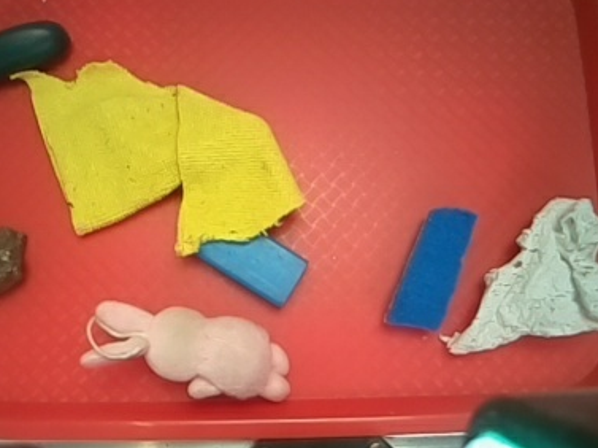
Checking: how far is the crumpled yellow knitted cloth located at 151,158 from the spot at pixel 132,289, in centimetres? I get 7 cm.
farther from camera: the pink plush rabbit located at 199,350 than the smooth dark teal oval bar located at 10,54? no
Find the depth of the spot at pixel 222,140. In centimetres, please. The spot at pixel 222,140 sits about 27 cm away.
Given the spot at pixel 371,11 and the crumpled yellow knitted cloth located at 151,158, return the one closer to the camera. Pretty sure it's the crumpled yellow knitted cloth located at 151,158.
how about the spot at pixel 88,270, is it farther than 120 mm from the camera yes
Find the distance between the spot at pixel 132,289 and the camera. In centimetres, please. 27 cm, roughly.
